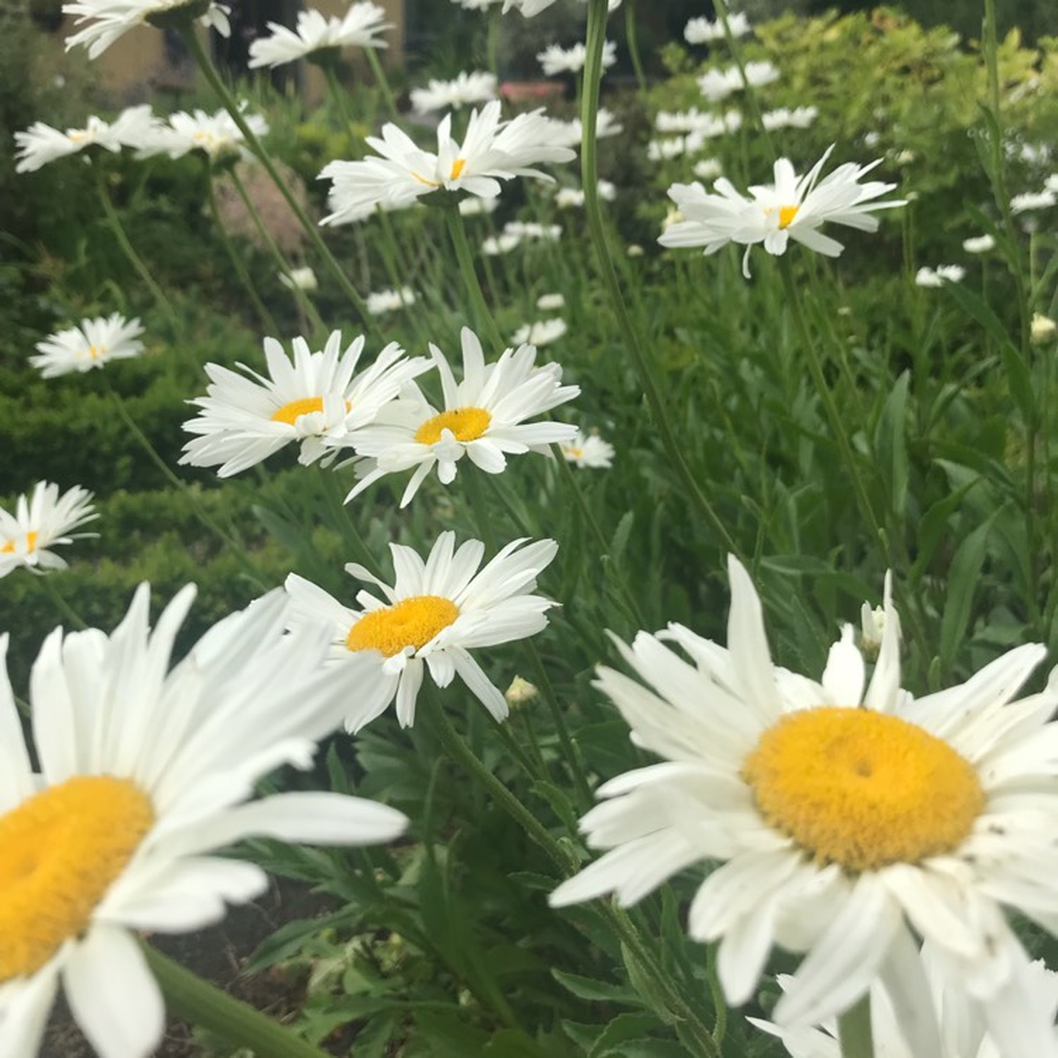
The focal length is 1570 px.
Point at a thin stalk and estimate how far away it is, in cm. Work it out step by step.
Location: (271, 168)
Edge pixels: (184, 30), (367, 323)
Apparent span = √((367 - 184)² + (323 - 30)²) = 345 px
Actual span ≈ 12.2 cm
Depth = focal length · actual span / apparent span = 1570 · 12.2 / 345 = 55.5 cm
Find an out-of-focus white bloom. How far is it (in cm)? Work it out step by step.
Location: (445, 165)
Edge pixels: (332, 191), (555, 134)
Apparent span = √((555 - 332)² + (191 - 134)²) = 230 px
Actual span ≈ 8.2 cm
Depth = focal length · actual span / apparent span = 1570 · 8.2 / 230 = 56.0 cm
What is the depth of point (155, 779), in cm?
31.7
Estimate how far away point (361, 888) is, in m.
0.590
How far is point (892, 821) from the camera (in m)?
0.318
